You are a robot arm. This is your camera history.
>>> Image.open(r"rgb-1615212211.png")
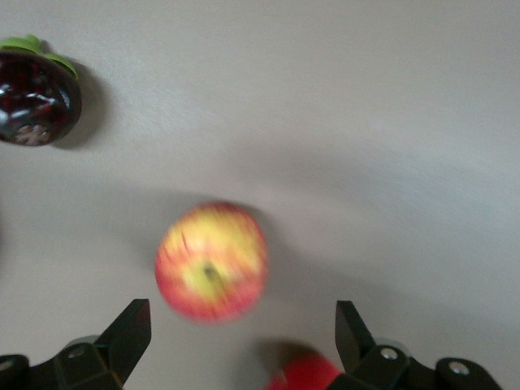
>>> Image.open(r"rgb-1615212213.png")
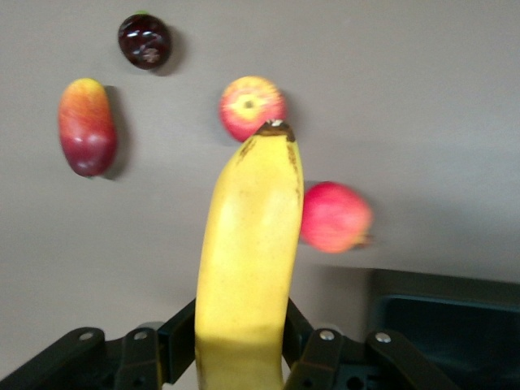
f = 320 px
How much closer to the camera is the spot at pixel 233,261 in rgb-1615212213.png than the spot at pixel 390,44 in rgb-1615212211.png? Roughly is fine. 0.10 metres
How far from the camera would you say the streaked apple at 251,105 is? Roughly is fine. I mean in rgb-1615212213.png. 0.32 metres
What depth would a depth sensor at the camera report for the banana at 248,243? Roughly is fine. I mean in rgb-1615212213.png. 0.11 metres
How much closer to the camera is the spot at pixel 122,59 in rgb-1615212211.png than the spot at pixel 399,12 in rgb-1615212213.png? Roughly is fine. 0.13 metres
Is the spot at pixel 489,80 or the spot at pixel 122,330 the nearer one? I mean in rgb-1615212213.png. the spot at pixel 489,80
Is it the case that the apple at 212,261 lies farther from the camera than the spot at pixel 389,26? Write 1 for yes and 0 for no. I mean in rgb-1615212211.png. 0
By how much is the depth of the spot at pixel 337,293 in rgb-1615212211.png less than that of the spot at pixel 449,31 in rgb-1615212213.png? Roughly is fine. 0.09 metres
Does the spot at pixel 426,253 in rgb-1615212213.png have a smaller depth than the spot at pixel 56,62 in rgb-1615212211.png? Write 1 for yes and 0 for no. 0
